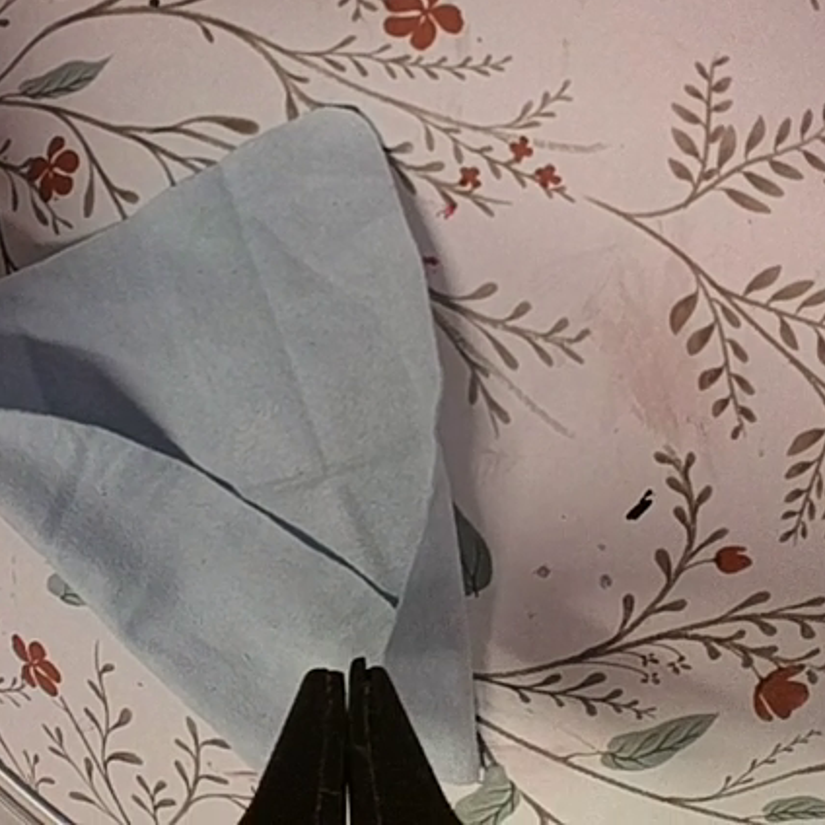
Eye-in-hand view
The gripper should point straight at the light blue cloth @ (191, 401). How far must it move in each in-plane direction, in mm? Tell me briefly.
29 millimeters left and 24 millimeters up.

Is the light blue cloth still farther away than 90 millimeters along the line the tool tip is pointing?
No.

